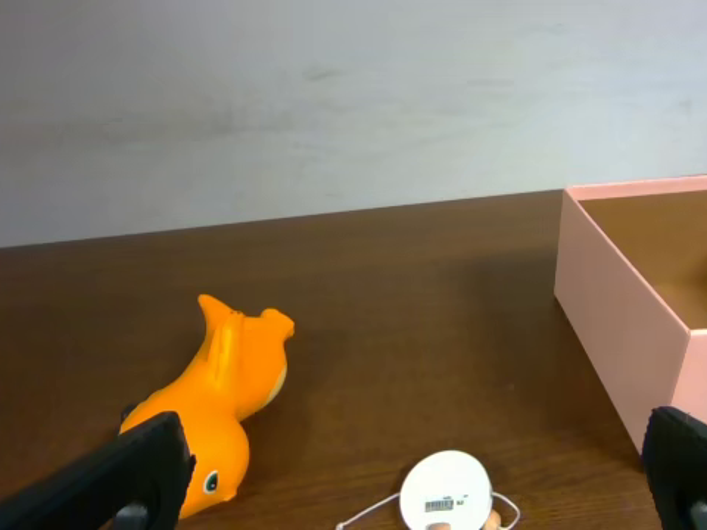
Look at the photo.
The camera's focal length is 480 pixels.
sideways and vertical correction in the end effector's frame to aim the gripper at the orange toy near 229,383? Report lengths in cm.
left 11.2, down 11.1
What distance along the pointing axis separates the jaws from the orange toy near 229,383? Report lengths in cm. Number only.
14.8
